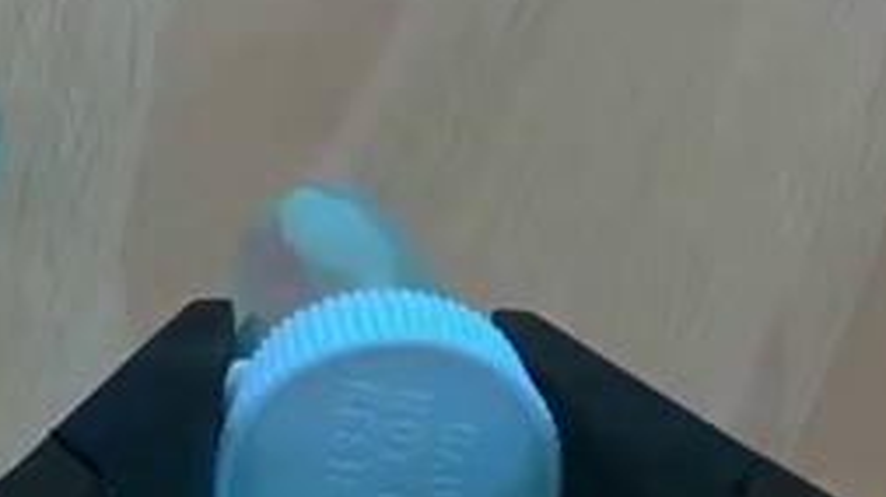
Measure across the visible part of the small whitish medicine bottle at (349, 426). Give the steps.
Real span ≈ 2.4 cm
Opposite edges: (228, 413), (559, 449)
Apparent span = √((559 - 228)² + (449 - 413)²) = 333 px
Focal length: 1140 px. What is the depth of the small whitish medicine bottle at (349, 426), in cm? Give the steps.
Depth = focal length × real span / apparent span = 1140 × 2.4 / 333 = 8.2 cm
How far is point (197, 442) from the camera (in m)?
0.076
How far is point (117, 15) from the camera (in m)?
0.166
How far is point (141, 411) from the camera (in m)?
0.080
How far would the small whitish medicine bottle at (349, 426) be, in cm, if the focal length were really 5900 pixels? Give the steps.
Depth = focal length × real span / apparent span = 5900 × 2.4 / 333 = 42.5 cm
